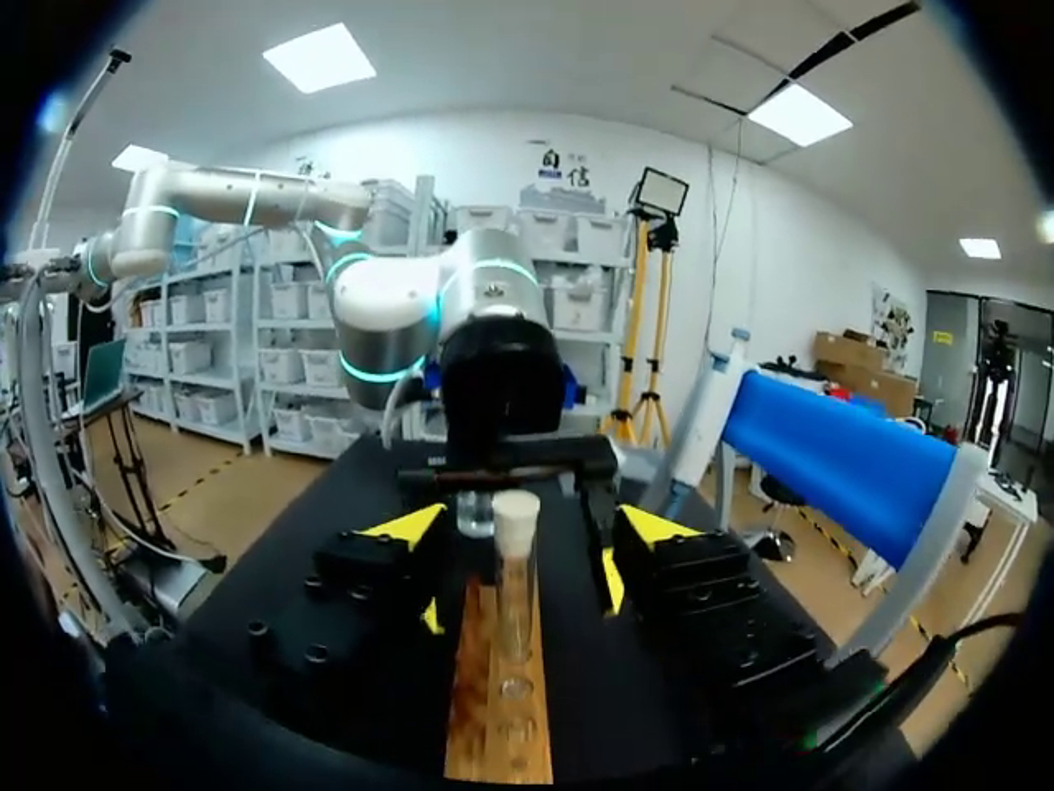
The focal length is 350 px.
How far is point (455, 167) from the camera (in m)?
2.083
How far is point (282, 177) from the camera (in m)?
0.399
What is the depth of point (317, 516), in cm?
41.4
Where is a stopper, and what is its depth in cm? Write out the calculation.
Pixel: (516, 514)
Opposite edges: (494, 524), (536, 524)
Size in the image = 536 − 494 = 42 px
Physical size ≈ 1.9 cm
Distance = focal length × physical size / size in the image = 350 × 1.9 / 42 = 15.8 cm
